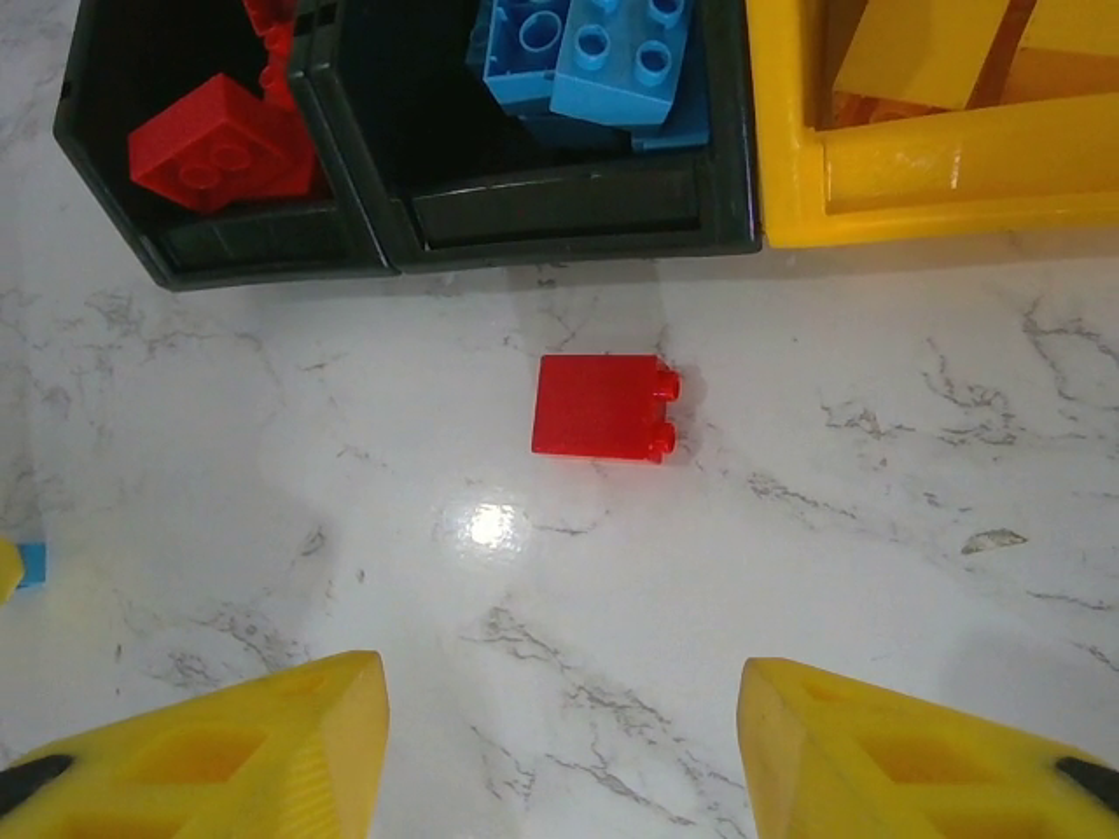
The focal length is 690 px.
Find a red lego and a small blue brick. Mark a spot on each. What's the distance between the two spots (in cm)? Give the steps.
Red lego: at (600, 402), depth ≈ 20.9 cm
Small blue brick: at (619, 62), depth ≈ 17.4 cm
Difference across the image ≈ 8.6 cm
Depth difference = 20.9 − 17.4 = 3.5 cm
Total distance = √(difference across the image² + depth difference²) = √(8.6² + 3.5²) = 9.3 cm
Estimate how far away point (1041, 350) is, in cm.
17.8
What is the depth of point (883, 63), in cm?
17.1
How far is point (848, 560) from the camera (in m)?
0.19
